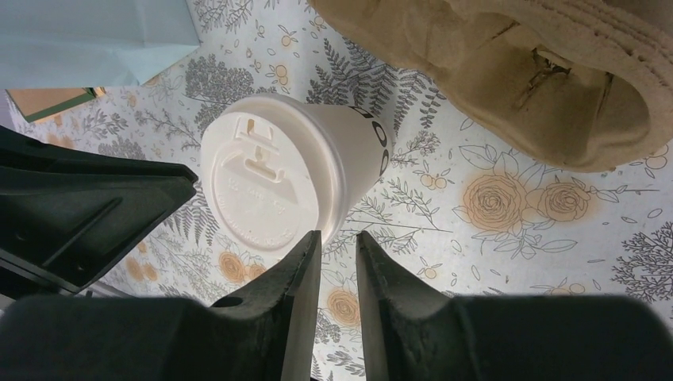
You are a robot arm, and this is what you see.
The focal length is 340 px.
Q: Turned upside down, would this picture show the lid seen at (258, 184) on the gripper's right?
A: yes
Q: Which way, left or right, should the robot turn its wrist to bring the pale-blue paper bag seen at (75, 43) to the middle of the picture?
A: left
